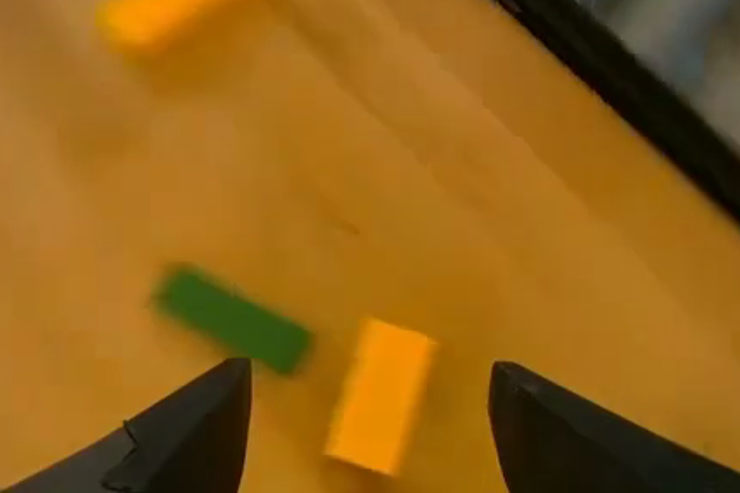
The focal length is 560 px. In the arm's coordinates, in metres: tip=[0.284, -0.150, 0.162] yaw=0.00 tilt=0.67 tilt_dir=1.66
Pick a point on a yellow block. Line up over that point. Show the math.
Yellow block: pixel (379, 395)
Spot straight below the gripper: (368, 432)
Offset right in the image ≈ 0.005 m
Offset up in the image ≈ 0.016 m
Image right, in the arm's axes = (cos(yaw), sin(yaw)) = (cos(0.00), sin(0.00)) = (1.000, 0.000)
Image up, in the arm's axes = (-sin(yaw), cos(yaw)) = (0.000, 1.000)
Move = offset right × image right + offset up × image up = 0.005 × (1.000, 0.000) + 0.016 × (0.000, 1.000) = (0.005, 0.016) m
New position = tip + move = (0.284, -0.150) + (0.005, 0.016) = (0.289, -0.134) m
Distance to move = √(0.005² + 0.016²) = 0.017 m
Lined up before moving (within 0.02 m)? 0.017 < 0.02, so yes
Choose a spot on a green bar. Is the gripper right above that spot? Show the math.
Green bar: pixel (230, 319)
Spot straight below the gripper: (368, 432)
Offset right in the image ≈ -0.069 m
Offset up in the image ≈ 0.057 m
Image right, in the arm's axes = (cos(yaw), sin(yaw)) = (cos(0.00), sin(0.00)) = (1.000, 0.000)
Image up, in the arm's axes = (-sin(yaw), cos(yaw)) = (0.000, 1.000)
Move = offset right × image right + offset up × image up = -0.069 × (1.000, 0.000) + 0.057 × (0.000, 1.000) = (-0.069, 0.057) m
New position = tip + move = (0.284, -0.150) + (-0.069, 0.057) = (0.215, -0.093) m
Distance to move = √((-0.069)² + 0.057²) = 0.089 m
Lined up (within 0.02 m)? 0.089 ≥ 0.02, so no
